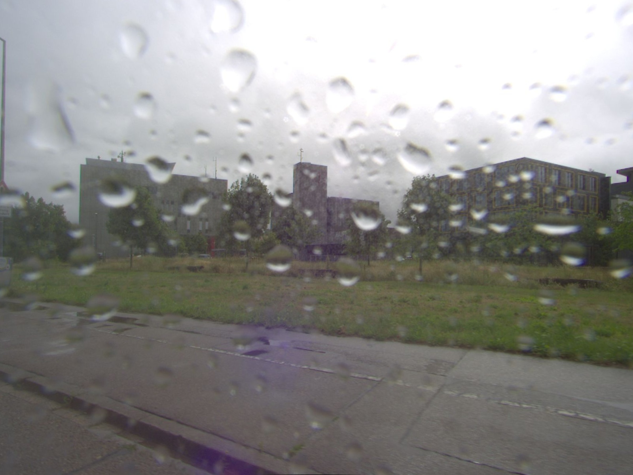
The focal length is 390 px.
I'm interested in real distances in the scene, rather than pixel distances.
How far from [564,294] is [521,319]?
307 inches

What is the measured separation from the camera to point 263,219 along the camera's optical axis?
1050 inches

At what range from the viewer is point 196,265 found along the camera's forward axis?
30877mm

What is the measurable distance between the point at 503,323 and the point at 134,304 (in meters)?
8.63

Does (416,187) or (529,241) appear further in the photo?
(529,241)

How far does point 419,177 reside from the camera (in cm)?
2046

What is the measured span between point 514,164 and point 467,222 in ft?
38.5

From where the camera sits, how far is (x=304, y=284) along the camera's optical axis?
1808 cm

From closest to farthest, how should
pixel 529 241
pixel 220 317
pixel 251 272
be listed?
pixel 220 317 < pixel 251 272 < pixel 529 241

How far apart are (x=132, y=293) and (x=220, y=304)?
15.1 ft

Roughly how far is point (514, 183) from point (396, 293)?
54.4 m

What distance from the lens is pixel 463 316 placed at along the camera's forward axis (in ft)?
29.6

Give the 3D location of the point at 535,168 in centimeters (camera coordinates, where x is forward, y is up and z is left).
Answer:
(6030, 1022, -3358)

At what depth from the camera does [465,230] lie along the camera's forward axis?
225ft

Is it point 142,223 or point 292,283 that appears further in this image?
point 142,223

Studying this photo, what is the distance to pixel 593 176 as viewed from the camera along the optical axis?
68.8m

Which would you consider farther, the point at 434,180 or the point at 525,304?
the point at 434,180

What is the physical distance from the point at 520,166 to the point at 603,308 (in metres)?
55.4

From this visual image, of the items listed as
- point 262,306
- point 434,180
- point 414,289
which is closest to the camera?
point 262,306

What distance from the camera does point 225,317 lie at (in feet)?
27.1

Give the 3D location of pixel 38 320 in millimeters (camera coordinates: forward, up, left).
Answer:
(7879, -1649, 5737)

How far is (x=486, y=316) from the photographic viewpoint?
349 inches

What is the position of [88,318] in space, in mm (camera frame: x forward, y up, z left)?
(8153, -1667, 4850)
